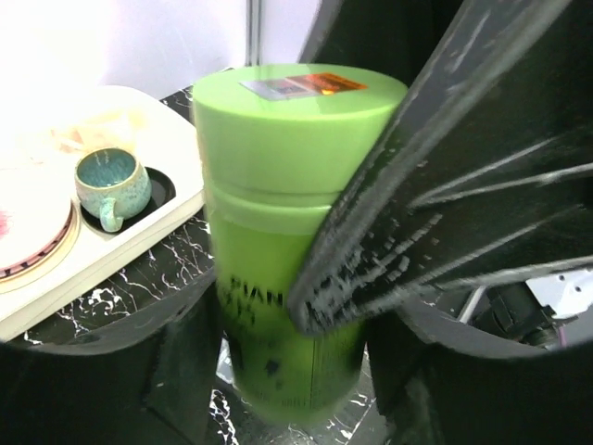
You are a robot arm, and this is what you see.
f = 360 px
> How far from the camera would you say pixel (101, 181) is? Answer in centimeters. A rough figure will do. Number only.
54
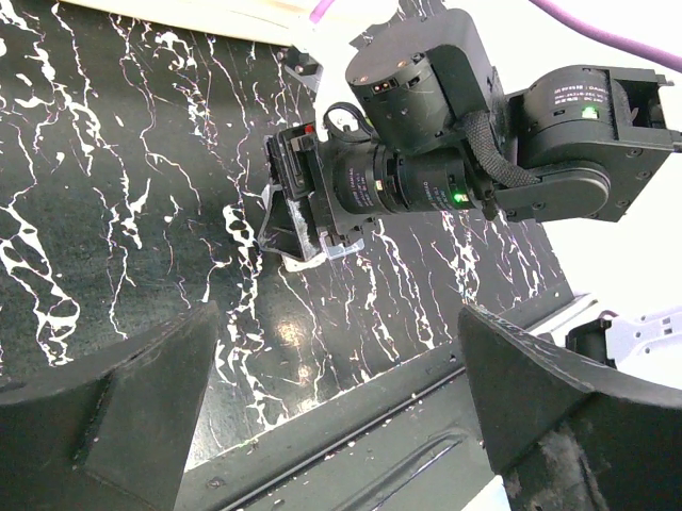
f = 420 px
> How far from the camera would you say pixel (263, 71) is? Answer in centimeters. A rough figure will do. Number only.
47
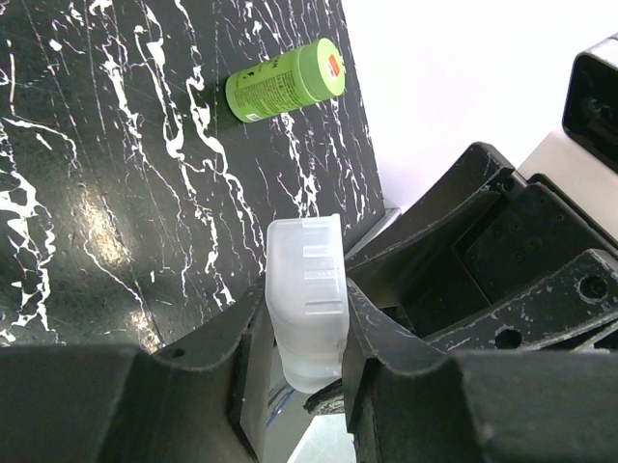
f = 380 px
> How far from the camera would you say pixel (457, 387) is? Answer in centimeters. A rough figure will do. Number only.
4
